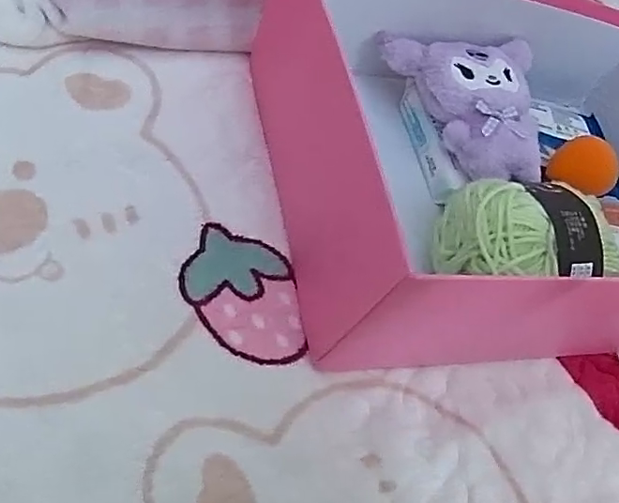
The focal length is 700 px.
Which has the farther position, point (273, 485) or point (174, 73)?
point (174, 73)

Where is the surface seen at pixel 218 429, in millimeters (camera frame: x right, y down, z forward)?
(-41, 83, 318)

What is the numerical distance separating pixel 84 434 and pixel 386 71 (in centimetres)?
30.6

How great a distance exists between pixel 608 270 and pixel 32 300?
0.311 m

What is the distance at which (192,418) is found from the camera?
0.317 m

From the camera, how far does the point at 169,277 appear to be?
348 mm

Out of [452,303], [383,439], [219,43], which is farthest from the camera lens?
[219,43]

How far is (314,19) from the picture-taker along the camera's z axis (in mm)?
330

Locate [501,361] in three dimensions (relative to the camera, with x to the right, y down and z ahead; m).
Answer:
(0.113, 0.060, 0.394)

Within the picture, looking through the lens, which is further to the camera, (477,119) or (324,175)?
(477,119)

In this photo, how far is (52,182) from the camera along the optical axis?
13.82 inches

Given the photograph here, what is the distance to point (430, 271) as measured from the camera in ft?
1.311

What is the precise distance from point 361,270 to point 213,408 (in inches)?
3.83

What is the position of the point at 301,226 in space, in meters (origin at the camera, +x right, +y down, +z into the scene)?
(-0.004, -0.013, 0.360)

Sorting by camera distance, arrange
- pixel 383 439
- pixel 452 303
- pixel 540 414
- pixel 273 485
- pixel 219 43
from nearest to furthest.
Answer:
pixel 452 303 → pixel 273 485 → pixel 383 439 → pixel 540 414 → pixel 219 43

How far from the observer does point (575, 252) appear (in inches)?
14.24

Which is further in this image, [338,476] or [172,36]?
[172,36]

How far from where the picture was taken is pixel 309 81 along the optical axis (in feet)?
1.111

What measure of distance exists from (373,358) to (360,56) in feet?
0.678

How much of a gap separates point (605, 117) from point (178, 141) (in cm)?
33.3

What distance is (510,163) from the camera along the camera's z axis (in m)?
0.404

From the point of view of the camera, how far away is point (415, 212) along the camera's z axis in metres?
0.422

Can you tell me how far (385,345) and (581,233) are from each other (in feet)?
0.436
